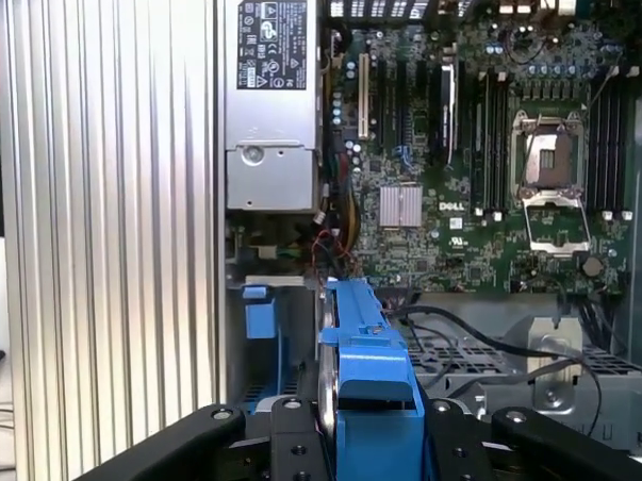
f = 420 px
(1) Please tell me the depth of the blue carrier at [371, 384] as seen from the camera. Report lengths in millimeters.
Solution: about 99 mm
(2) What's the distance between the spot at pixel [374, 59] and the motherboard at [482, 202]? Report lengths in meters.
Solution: about 0.189 m
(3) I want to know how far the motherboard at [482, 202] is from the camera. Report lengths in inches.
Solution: about 17.6 in
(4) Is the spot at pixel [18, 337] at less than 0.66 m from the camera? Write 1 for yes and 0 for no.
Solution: 1
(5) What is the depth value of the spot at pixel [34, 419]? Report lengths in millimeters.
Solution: about 500 mm
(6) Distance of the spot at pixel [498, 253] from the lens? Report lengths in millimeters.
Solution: about 454 mm
